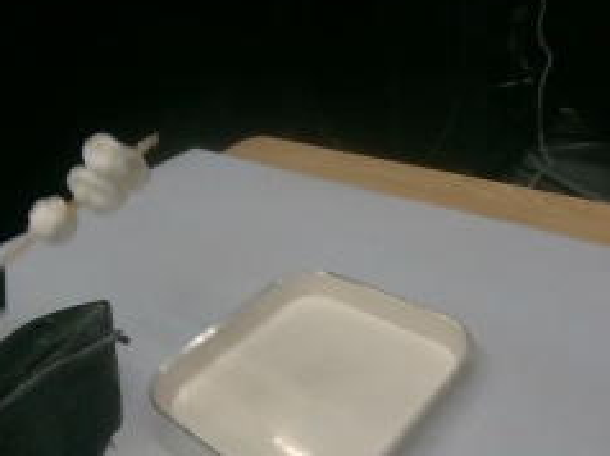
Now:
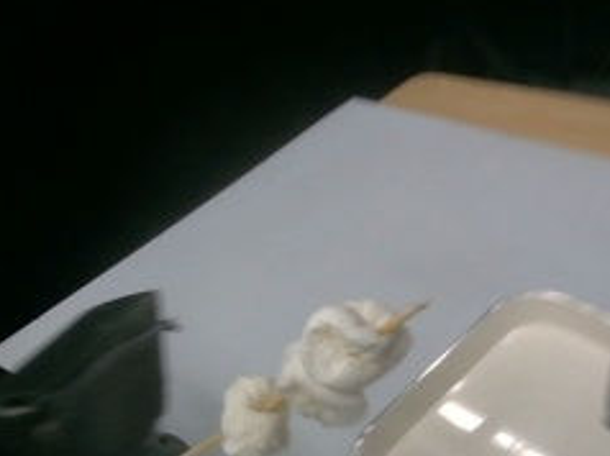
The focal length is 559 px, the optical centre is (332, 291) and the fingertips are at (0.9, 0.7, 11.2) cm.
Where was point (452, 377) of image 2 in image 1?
[238, 334]
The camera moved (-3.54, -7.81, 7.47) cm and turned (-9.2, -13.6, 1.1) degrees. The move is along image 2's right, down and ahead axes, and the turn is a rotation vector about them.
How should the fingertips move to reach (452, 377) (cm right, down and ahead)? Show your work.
In image 1: (238, 334)
Lens distortion: small
With the camera's turn undone = (238, 334) rotated by (9.2, 13.6, -1.1) degrees = (372, 244)
Parallax in y = 244 − 377 = -133 px
Pixels from centre = 244 − 291 = -47 px
Depth = (focal length × move down − pixels from centre × move ahead) ÷ parallax = (559 × (-7.81) − (-47) × 7.47) ÷ (-133) = (-4365.79 − (-351.09)) ÷ (-133) = -4014.7 ÷ (-133) = 30.2 cm
Right of the camera = (x − centre x) × depth ÷ focal length = (452 − 332) × 30.2 ÷ 559 = 6.5 cm
Down from the camera = (y − centre y) × depth ÷ focal length = (377 − 291) × 30.2 ÷ 559 = 4.6 cm
From the fingertips = (right, down, depth) − fingertips = (6.5, 4.6, 30.2) − (0.9, 0.7, 11.2) = (5.6, 3.9, 19.0) cm
If I closed now, would that point be between the fingertips? no
